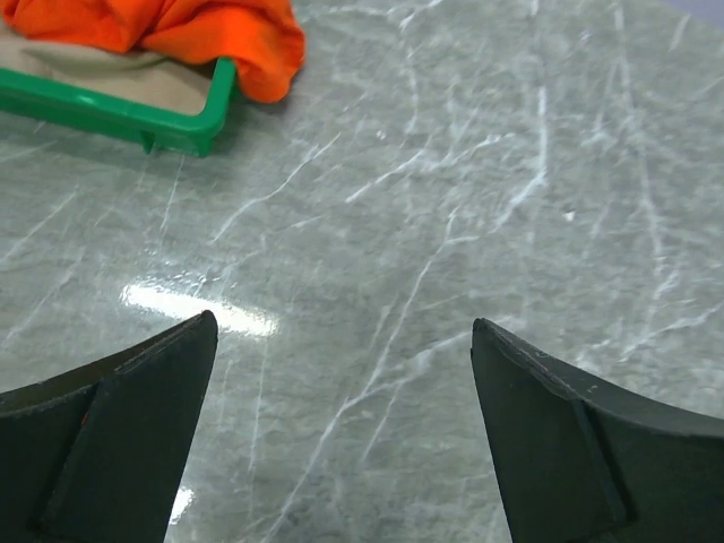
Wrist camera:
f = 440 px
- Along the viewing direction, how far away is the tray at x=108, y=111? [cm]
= 24.8
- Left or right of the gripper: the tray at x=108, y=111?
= left
